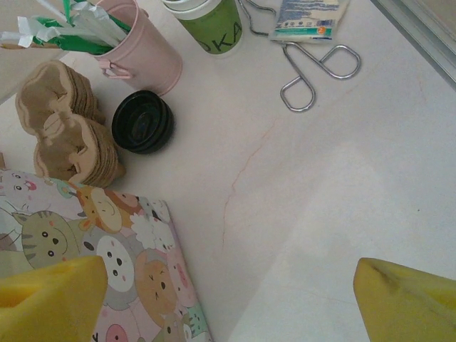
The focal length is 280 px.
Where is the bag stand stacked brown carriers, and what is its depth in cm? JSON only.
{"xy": [64, 128], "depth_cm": 39.1}
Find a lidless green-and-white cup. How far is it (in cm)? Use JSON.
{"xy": [211, 25], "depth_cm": 34.9}
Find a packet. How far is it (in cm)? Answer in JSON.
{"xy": [306, 14], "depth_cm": 37.5}
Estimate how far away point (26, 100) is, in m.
0.433
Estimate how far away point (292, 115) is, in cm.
36.2
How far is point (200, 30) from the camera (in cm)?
35.7
